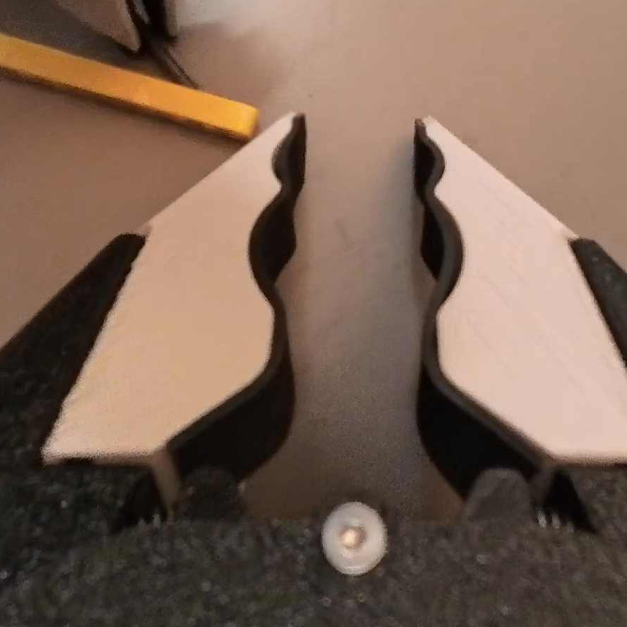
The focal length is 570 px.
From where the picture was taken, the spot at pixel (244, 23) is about 15cm away.
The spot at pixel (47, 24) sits 15cm from the camera.
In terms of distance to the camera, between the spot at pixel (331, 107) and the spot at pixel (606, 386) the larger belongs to the spot at pixel (331, 107).
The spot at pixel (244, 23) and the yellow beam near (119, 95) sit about 4cm from each other.
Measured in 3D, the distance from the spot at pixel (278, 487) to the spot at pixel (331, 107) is 10cm.
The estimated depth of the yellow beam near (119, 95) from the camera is 14cm.
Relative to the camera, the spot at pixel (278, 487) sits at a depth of 15cm.
